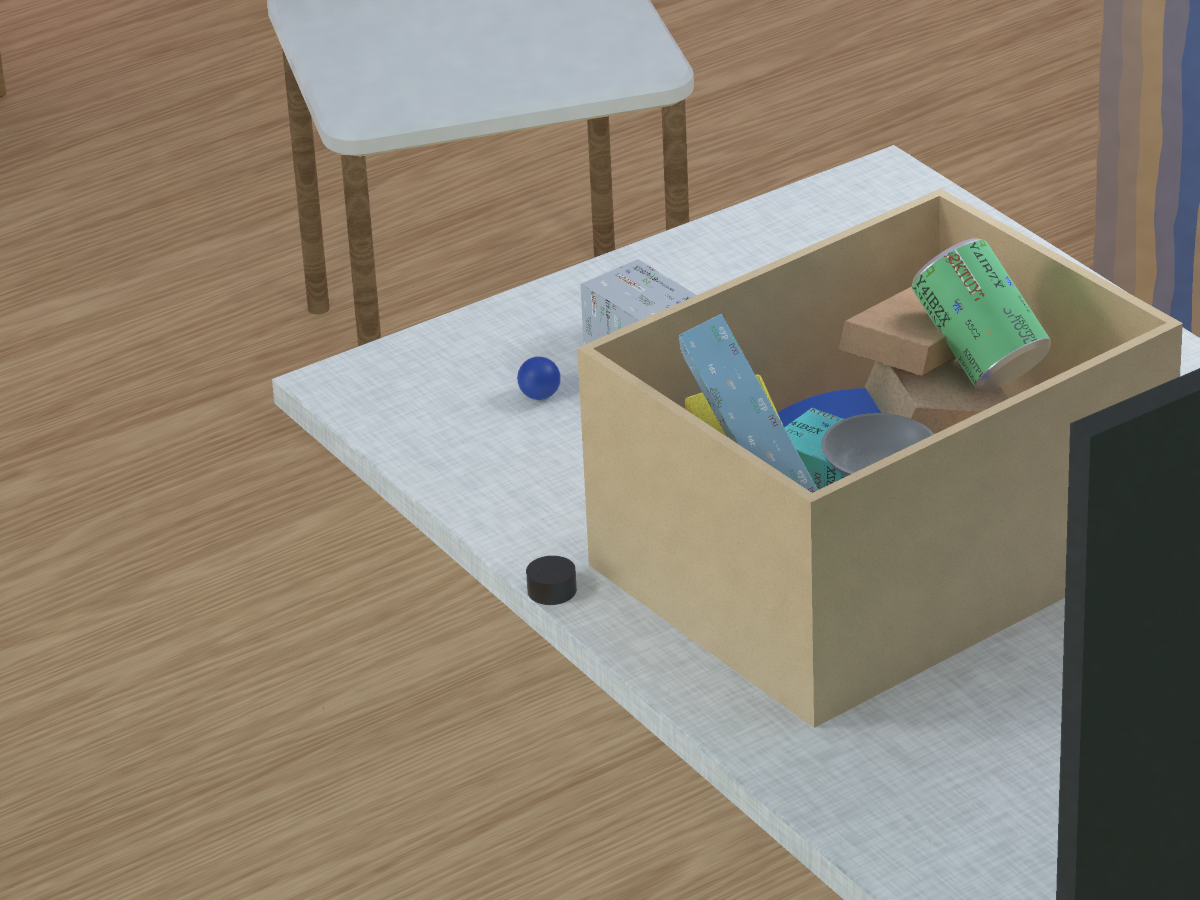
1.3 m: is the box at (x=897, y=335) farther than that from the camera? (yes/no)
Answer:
Yes
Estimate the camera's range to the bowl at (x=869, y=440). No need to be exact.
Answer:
Roughly 3.2 m
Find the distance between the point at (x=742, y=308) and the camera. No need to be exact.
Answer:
Roughly 3.3 m
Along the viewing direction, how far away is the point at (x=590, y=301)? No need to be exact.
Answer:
Roughly 3.6 m
